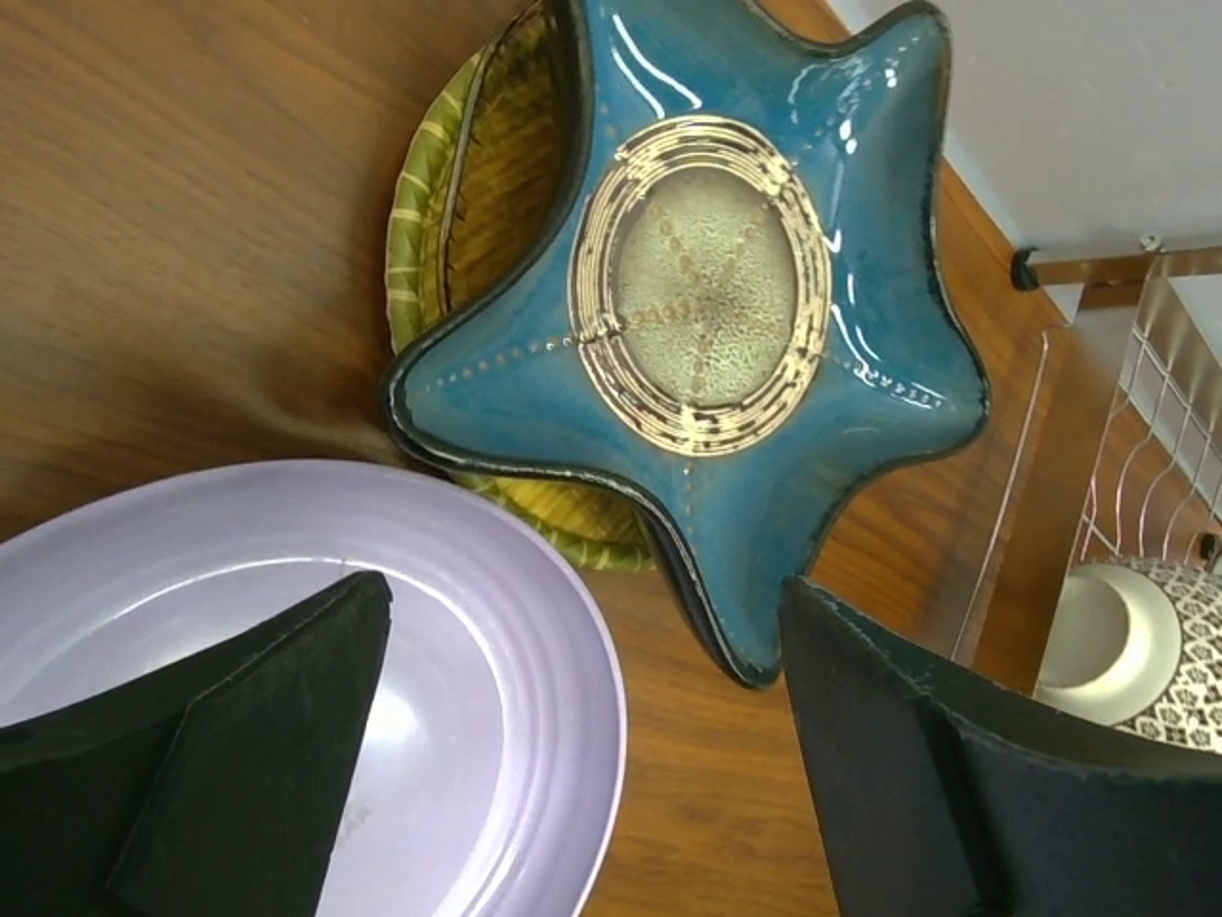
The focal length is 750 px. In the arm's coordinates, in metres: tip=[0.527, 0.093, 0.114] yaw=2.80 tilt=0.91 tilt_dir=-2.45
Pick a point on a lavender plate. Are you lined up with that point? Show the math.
Lavender plate: at (287, 574)
Spot straight below the gripper: (466, 539)
Error right in the picture: about -0.043 m
Error up in the picture: about -0.006 m
Picture right, in the arm's axes = (cos(yaw), sin(yaw)) = (cos(2.80), sin(2.80)) = (-0.942, 0.335)
Picture up, in the arm's axes = (-sin(yaw), cos(yaw)) = (-0.335, -0.942)
Move = error right * picture right + error up * picture up = -0.043 * (-0.942, 0.335) + (-0.006) * (-0.335, -0.942) = (0.043, -0.009) m
New position = tip + move = (0.527, 0.093) + (0.043, -0.009) = (0.570, 0.084) m
Length of the move = sqrt(0.043^2 + (-0.009)^2) = 0.044 m
Lined up (within 0.02 m)? 0.044 >= 0.02, so no
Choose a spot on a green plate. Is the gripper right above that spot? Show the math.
Green plate: at (430, 211)
Spot straight below the gripper: (466, 539)
Error right in the picture: about -0.003 m
Error up in the picture: about 0.087 m
Picture right, in the arm's axes = (cos(yaw), sin(yaw)) = (cos(2.80), sin(2.80)) = (-0.942, 0.335)
Picture up, in the arm's axes = (-sin(yaw), cos(yaw)) = (-0.335, -0.942)
Move = error right * picture right + error up * picture up = -0.003 * (-0.942, 0.335) + 0.087 * (-0.335, -0.942) = (-0.026, -0.083) m
New position = tip + move = (0.527, 0.093) + (-0.026, -0.083) = (0.501, 0.010) m
Length of the move = sqrt((-0.026)^2 + (-0.083)^2) = 0.087 m
Lined up (within 0.02 m)? 0.087 >= 0.02, so no
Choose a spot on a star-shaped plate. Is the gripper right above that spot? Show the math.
Star-shaped plate: at (707, 306)
Spot straight below the gripper: (466, 539)
Error right in the picture: about 0.082 m
Error up in the picture: about 0.066 m
Picture right, in the arm's axes = (cos(yaw), sin(yaw)) = (cos(2.80), sin(2.80)) = (-0.942, 0.335)
Picture up, in the arm's axes = (-sin(yaw), cos(yaw)) = (-0.335, -0.942)
Move = error right * picture right + error up * picture up = 0.082 * (-0.942, 0.335) + 0.066 * (-0.335, -0.942) = (-0.099, -0.035) m
New position = tip + move = (0.527, 0.093) + (-0.099, -0.035) = (0.428, 0.058) m
Length of the move = sqrt((-0.099)^2 + (-0.035)^2) = 0.105 m
Lined up (within 0.02 m)? 0.105 >= 0.02, so no
